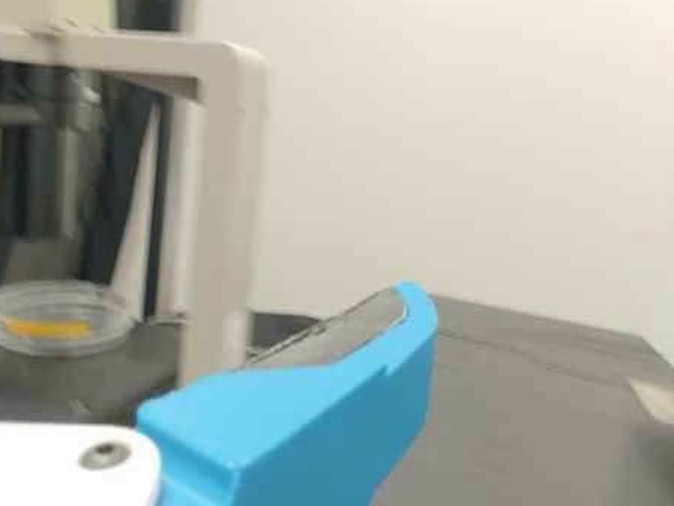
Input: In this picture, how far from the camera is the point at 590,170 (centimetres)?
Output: Estimated at 96.1 centimetres.
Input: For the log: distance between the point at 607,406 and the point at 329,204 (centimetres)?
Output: Looks like 58.3 centimetres.
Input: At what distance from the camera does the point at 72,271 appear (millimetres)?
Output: I'd estimate 1204 millimetres.
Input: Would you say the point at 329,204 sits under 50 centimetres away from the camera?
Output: no
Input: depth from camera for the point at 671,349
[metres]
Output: Close to 0.581 metres.
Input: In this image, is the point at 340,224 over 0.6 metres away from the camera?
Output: yes
